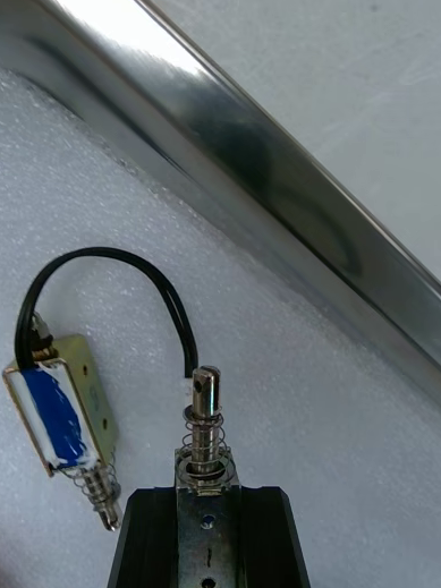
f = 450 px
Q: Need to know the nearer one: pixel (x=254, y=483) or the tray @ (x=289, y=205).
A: The tray @ (x=289, y=205)
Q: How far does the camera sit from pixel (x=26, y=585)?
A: Approx. 13.2 centimeters
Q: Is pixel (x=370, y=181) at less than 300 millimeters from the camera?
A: Yes
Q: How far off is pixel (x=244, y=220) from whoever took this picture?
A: Approx. 9.5 centimeters
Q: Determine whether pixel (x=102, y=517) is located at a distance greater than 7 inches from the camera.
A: No
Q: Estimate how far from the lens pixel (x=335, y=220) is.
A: Approx. 8.0 centimeters
